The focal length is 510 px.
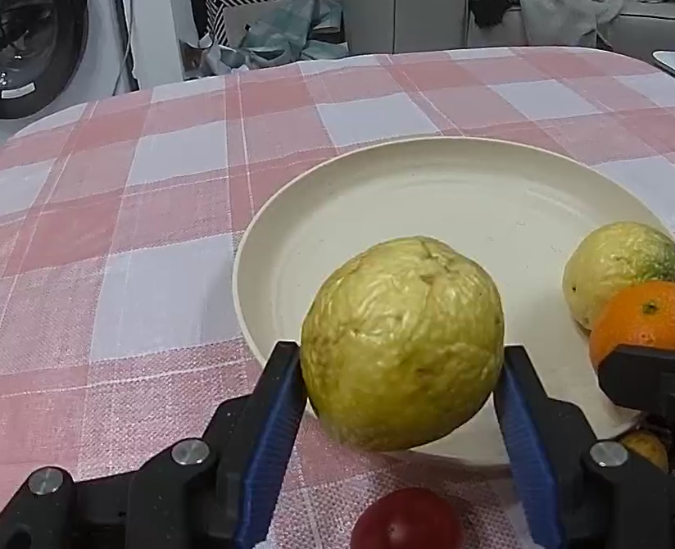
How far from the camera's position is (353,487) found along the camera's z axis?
159 mm

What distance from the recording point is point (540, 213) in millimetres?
252

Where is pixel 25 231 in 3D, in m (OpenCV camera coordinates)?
(-0.206, -0.022, 0.285)

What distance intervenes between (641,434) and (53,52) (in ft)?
4.43

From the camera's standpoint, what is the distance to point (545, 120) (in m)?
0.35

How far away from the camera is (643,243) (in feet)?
0.53

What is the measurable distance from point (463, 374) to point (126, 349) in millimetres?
166

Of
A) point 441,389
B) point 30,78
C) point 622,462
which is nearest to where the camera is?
point 622,462

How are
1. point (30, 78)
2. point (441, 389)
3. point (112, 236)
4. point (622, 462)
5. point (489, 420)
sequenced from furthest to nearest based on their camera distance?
point (30, 78) > point (112, 236) > point (489, 420) > point (441, 389) > point (622, 462)

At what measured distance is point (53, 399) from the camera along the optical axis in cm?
19.0

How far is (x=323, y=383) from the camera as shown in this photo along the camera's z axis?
10.4 cm

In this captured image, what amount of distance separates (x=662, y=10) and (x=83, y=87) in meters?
1.65

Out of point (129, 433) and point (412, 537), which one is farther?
point (129, 433)

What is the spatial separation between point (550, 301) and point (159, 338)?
0.17 metres

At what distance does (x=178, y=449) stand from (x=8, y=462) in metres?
0.14

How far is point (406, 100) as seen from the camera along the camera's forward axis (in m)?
0.38

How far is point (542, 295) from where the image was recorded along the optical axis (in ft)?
0.69

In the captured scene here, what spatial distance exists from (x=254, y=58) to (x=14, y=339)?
4.292 ft

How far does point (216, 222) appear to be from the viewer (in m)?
0.28

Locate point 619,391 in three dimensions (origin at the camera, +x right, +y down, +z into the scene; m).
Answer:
(0.078, 0.035, 0.124)

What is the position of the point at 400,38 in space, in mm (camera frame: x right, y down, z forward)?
(134, -526, 1035)

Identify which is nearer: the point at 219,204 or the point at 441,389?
the point at 441,389

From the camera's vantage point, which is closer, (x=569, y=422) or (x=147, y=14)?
(x=569, y=422)
